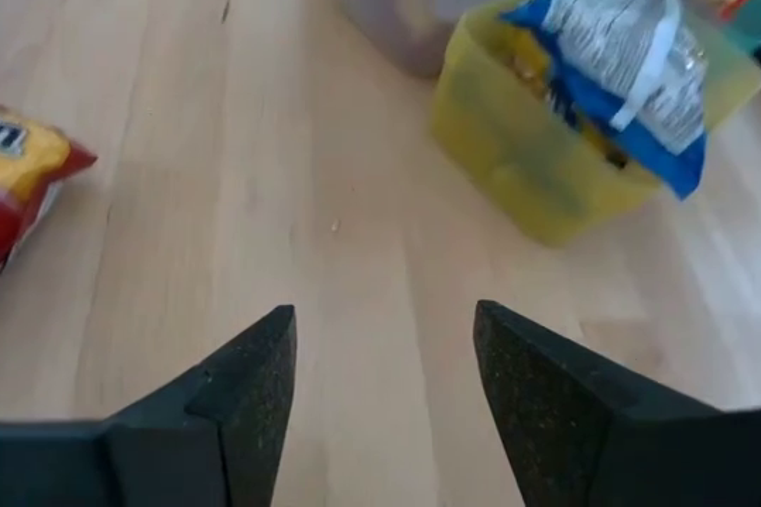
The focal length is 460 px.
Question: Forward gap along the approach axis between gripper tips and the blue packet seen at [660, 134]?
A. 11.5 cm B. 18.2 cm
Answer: A.

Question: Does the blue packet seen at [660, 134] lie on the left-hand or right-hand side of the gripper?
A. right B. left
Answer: A.

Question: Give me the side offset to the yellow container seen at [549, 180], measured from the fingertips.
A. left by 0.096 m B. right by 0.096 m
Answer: B.

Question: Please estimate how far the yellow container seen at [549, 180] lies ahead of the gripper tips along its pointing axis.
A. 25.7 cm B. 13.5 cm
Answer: B.

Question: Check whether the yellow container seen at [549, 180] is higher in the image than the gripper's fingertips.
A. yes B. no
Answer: A.

